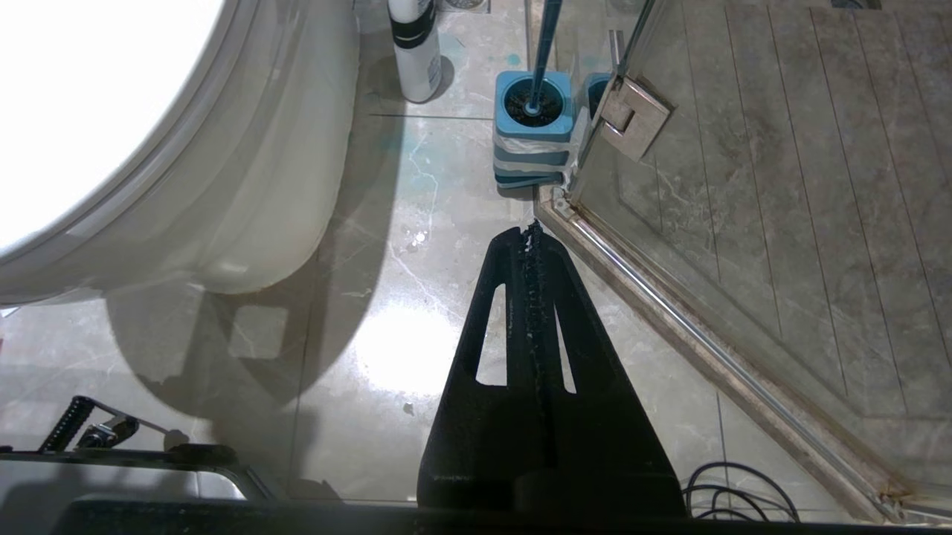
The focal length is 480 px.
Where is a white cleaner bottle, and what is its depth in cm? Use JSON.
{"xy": [416, 44], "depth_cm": 69.6}
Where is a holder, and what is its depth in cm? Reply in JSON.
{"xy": [535, 111], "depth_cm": 62.8}
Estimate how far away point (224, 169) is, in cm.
35.6
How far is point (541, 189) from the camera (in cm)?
72.8
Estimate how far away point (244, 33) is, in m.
0.33
